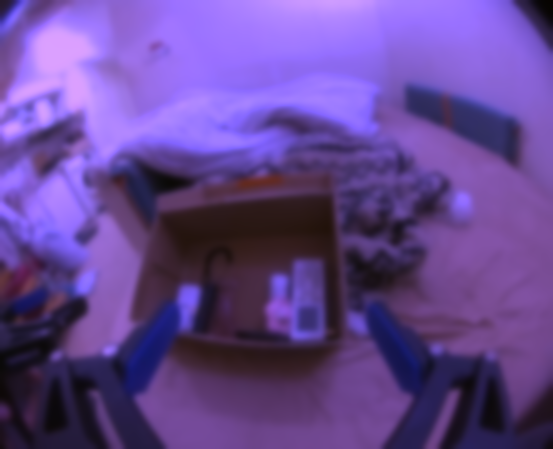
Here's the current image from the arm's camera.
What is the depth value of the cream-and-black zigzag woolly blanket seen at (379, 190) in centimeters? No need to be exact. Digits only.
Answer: 38
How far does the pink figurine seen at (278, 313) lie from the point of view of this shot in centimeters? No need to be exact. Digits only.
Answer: 27
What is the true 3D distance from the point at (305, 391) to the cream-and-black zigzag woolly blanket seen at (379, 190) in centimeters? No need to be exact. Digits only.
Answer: 35
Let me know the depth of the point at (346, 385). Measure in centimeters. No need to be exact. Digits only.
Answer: 21
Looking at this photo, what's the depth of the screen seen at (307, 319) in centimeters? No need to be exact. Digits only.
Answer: 27
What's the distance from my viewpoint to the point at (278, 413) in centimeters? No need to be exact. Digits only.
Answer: 20
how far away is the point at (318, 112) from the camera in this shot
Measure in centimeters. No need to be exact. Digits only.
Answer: 68
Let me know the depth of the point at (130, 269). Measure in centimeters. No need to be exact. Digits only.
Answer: 119
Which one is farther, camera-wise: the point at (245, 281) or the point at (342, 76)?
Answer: point at (342, 76)
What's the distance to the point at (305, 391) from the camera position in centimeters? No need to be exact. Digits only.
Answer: 21
